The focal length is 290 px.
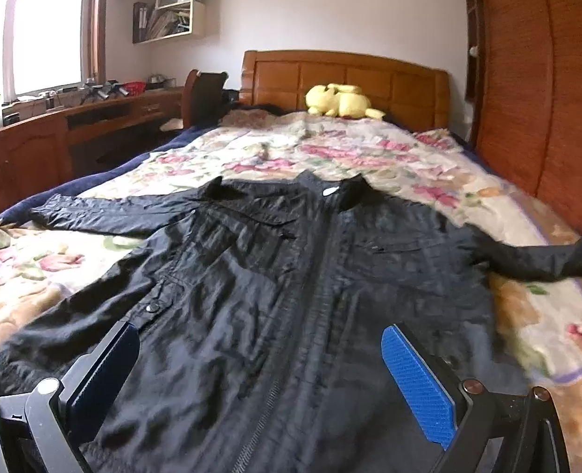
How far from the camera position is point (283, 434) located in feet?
0.511

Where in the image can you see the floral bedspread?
[534, 298]

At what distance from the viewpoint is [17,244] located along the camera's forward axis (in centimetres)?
37.1

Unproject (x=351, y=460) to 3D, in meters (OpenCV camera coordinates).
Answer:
(0.043, 0.139, 0.139)

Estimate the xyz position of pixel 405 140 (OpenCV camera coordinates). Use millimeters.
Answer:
(576, -471, 1293)

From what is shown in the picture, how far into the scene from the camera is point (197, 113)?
1.342 meters

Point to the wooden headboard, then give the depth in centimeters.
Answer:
[347,79], 167.2 centimeters

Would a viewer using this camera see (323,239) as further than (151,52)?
No

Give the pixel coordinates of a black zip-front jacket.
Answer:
[291,289]

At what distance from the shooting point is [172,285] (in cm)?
32.0

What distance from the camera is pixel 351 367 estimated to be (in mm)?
215

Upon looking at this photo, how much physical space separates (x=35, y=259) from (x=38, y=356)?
0.274m

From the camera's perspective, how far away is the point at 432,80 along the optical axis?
1562 mm

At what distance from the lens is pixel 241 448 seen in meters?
0.144

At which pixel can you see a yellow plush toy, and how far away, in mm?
(340,101), 1515 mm

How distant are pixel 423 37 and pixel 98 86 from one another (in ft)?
6.954

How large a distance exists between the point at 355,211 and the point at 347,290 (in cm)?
23.3

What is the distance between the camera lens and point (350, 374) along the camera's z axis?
20.8 centimetres

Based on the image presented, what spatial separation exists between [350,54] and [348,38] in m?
0.138

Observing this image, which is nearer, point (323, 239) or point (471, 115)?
point (323, 239)

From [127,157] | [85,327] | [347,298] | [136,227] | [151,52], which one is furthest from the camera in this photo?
[151,52]
